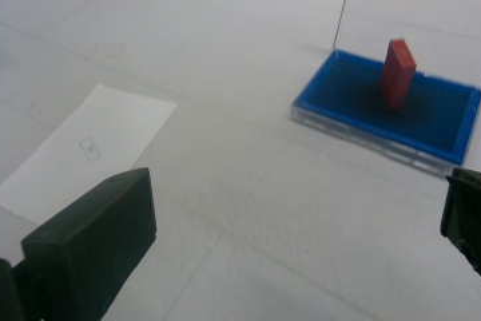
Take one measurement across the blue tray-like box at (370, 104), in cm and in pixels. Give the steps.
Physical size ≈ 13.1 cm
Endpoints: (307, 85), (469, 134)
Size in the image = √((469 - 307)² + (134 - 85)²) = 169 px
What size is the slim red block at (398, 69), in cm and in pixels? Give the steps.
Physical size ≈ 4.8 cm
Endpoints: (389, 107), (405, 43)
Size in the image = √((405 - 389)² + (107 - 43)²) = 66 px
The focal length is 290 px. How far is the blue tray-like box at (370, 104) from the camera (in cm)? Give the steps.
Distance = focal length × physical size / size in the image = 290 × 13.1 / 169 = 22.5 cm
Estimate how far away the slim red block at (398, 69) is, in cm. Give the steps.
Distance = focal length × physical size / size in the image = 290 × 4.8 / 66 = 21.1 cm
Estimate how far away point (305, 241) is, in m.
0.196
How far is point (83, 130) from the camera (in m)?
0.277
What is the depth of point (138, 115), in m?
0.281
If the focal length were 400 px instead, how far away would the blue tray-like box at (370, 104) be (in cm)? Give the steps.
Distance = focal length × physical size / size in the image = 400 × 13.1 / 169 = 31.0 cm
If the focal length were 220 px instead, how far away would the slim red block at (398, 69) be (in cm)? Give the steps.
Distance = focal length × physical size / size in the image = 220 × 4.8 / 66 = 16.0 cm
